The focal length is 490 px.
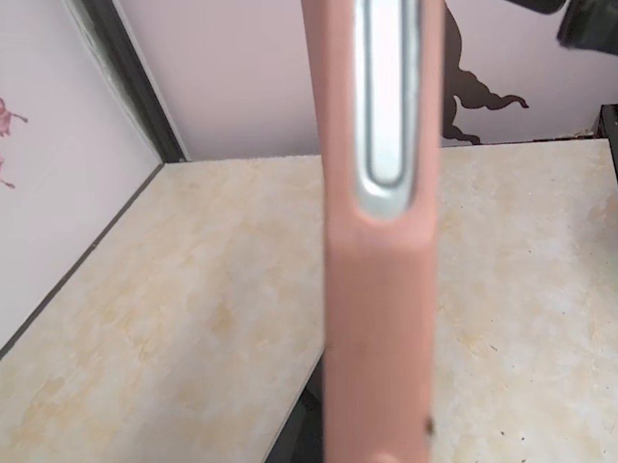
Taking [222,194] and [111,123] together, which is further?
[111,123]

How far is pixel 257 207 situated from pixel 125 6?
38.0cm

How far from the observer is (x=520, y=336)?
1.406 ft

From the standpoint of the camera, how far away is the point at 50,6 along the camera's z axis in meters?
0.789

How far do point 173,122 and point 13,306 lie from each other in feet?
1.329

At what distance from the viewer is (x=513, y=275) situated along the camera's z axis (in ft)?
1.596

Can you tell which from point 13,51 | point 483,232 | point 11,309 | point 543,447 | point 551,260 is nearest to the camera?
point 543,447

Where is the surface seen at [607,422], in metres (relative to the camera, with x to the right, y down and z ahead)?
(0.236, 0.141, 0.347)

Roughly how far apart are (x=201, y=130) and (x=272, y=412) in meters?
0.599

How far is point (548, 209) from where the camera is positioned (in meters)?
0.546

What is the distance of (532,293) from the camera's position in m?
0.462

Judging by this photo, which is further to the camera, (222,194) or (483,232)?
(222,194)

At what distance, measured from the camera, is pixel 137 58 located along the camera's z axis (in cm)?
87.3

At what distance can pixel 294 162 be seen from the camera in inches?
30.84

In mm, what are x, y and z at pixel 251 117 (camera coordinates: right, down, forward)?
(-90, -179, 873)

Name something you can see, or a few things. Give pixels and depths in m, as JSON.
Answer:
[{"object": "phone case", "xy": [379, 335], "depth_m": 0.044}]

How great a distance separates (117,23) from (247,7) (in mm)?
226

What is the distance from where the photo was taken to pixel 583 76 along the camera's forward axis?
0.658 m
